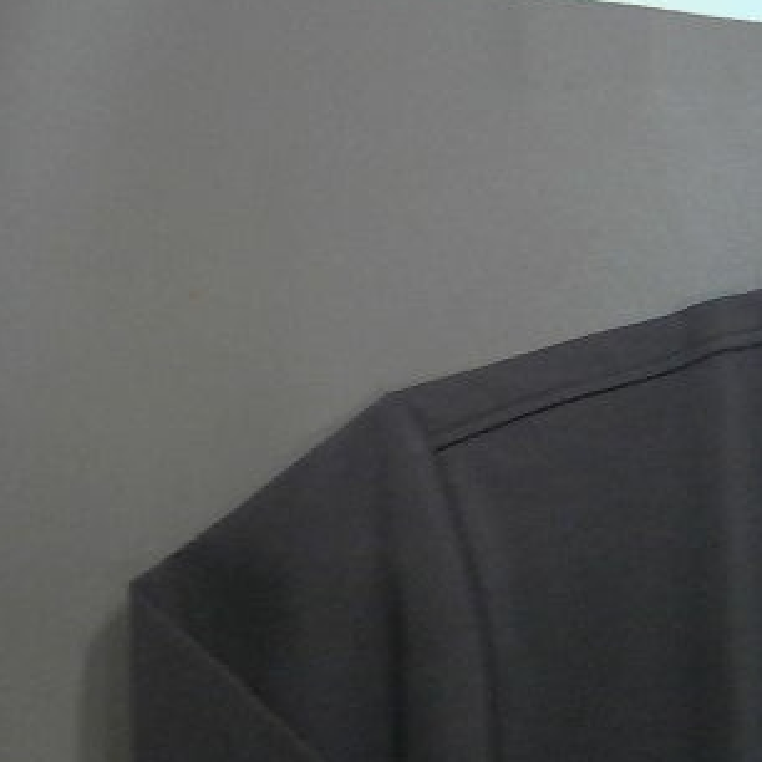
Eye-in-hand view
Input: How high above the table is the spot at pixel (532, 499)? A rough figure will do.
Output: 0 millimeters
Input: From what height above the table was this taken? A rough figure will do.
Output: 252 millimeters
